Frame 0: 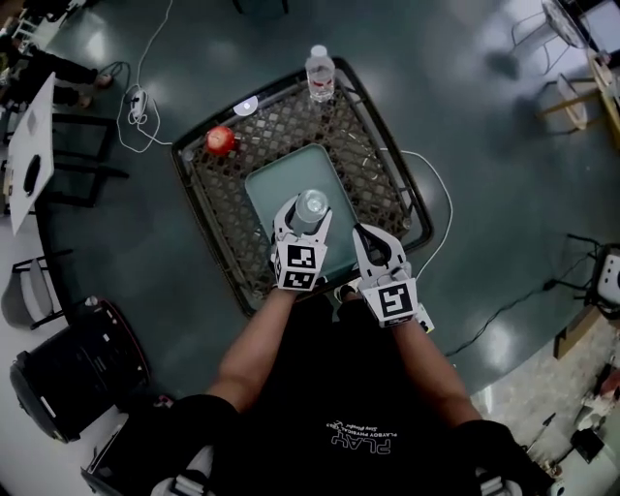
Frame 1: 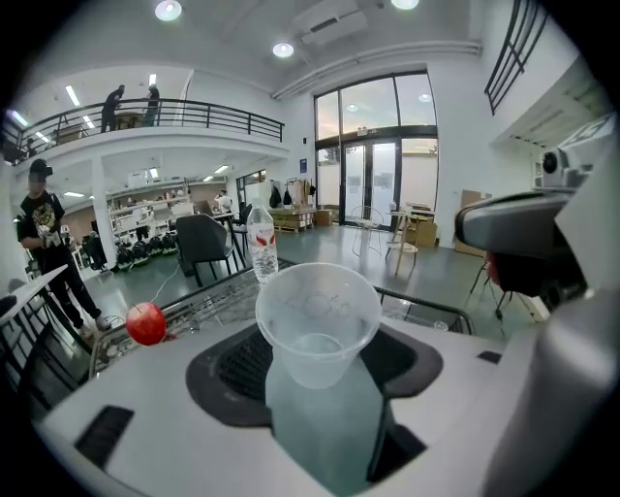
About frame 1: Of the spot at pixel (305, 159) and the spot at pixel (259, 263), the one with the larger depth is the spot at pixel (305, 159).
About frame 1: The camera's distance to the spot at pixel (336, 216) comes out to 4.39 meters.
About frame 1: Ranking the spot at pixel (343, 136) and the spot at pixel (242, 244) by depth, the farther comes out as the spot at pixel (343, 136).
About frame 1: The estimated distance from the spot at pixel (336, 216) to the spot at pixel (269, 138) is 3.40 meters.
